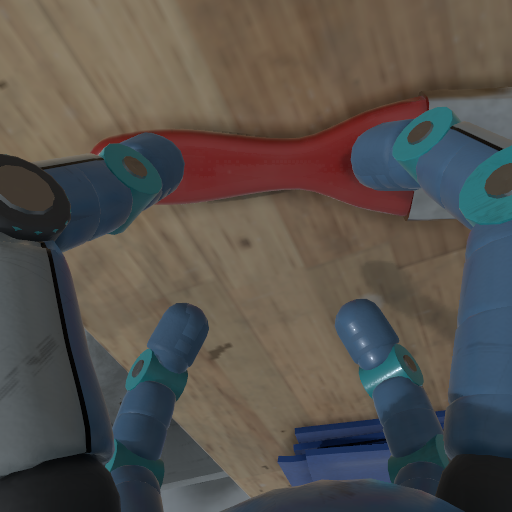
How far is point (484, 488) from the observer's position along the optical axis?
43 millimetres

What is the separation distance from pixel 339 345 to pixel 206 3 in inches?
7.19

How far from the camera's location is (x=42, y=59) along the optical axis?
160mm

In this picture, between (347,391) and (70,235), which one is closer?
(70,235)

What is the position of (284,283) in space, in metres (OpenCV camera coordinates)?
(0.014, 0.014, 0.224)

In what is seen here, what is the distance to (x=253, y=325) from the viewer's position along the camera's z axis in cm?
24.3

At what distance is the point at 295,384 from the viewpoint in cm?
27.4

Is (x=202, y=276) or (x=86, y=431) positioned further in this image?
(x=202, y=276)

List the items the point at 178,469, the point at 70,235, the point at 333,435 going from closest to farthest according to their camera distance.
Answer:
the point at 70,235 → the point at 333,435 → the point at 178,469

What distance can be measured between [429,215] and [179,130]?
0.105 m

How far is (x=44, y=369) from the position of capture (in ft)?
0.159

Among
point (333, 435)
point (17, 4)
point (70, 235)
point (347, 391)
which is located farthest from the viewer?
point (333, 435)

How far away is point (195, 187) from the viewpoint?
0.174m

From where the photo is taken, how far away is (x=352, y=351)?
0.442 feet

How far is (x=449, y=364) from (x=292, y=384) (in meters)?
0.094

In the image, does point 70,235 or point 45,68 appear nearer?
point 70,235

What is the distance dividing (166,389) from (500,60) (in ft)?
0.526

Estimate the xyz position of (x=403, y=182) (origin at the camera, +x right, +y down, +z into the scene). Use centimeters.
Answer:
(3.2, -1.6, 9.5)

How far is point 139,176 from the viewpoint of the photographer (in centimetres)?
8.8

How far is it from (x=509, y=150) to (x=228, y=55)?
0.389 feet

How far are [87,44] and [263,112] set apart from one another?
0.220 feet

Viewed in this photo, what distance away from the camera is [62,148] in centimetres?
18.1

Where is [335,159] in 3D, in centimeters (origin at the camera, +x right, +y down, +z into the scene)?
(3.0, -3.7, 16.7)
